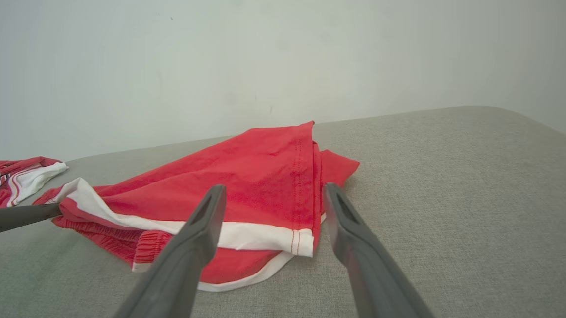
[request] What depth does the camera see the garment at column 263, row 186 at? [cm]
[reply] Approx. 23.3 cm.
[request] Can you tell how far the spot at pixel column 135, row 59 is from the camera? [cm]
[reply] Approx. 63.7 cm.
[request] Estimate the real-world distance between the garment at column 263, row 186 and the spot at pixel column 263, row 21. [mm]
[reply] Approx. 475 mm.
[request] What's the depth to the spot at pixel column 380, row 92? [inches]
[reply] Approx. 23.9 in.
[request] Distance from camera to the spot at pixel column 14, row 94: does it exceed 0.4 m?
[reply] Yep.
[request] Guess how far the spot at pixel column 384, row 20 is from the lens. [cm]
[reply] Approx. 54.4 cm.
